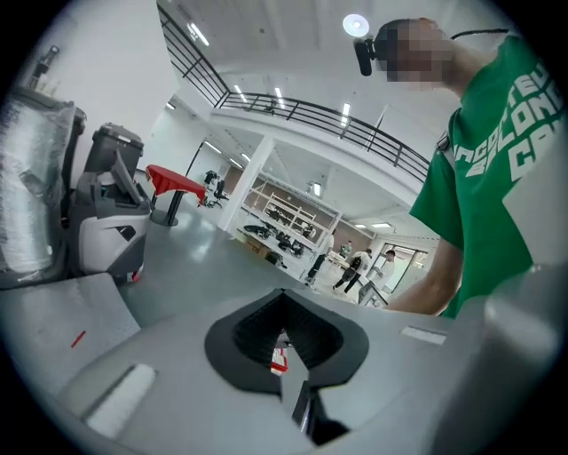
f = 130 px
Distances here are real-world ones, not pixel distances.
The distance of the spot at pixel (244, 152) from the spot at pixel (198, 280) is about 5.72 metres.
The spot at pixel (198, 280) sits 1.27 metres from the camera.
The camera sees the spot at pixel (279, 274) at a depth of 2.51 metres.
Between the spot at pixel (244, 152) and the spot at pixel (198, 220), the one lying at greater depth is the spot at pixel (244, 152).
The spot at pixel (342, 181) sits 3.54 metres from the camera.
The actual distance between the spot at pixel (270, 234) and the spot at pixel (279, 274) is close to 0.98 metres.
